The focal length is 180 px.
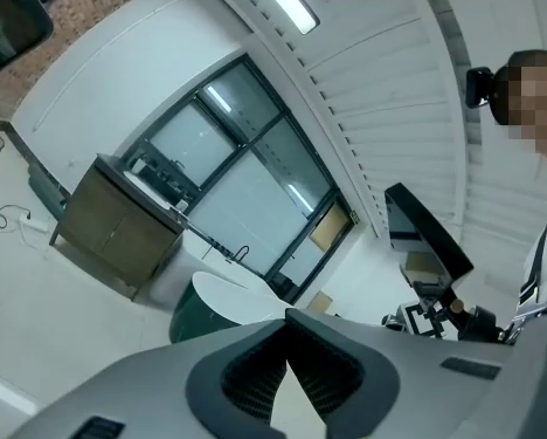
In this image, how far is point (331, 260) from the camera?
3205 mm

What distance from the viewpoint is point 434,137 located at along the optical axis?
1293 millimetres

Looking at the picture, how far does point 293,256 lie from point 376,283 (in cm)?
169.6

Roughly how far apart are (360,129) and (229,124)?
1626 millimetres

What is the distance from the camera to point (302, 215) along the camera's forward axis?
2.81 meters

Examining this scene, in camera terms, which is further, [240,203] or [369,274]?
[369,274]

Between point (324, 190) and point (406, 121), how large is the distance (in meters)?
1.69

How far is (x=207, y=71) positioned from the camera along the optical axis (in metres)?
1.50

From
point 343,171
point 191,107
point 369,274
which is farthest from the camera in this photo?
point 369,274

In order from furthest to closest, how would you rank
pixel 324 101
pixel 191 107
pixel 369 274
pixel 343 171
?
1. pixel 369 274
2. pixel 343 171
3. pixel 324 101
4. pixel 191 107

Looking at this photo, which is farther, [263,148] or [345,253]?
[345,253]

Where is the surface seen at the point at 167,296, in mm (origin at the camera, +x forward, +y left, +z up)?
(1328, 917, -659)

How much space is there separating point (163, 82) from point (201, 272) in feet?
5.78

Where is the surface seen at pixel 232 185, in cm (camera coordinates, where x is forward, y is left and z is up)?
(219.4, 52.7, 43.1)

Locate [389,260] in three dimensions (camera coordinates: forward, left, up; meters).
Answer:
(2.992, -2.269, -0.800)

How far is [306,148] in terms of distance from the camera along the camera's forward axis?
2566 millimetres

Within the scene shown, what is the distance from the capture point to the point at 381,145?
76.12 inches

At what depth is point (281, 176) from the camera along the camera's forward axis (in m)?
2.50

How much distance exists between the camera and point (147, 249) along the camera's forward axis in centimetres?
106.9

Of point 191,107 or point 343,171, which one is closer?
point 191,107

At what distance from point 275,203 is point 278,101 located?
1425 millimetres

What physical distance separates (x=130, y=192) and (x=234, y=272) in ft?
4.95

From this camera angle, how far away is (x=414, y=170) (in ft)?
5.94
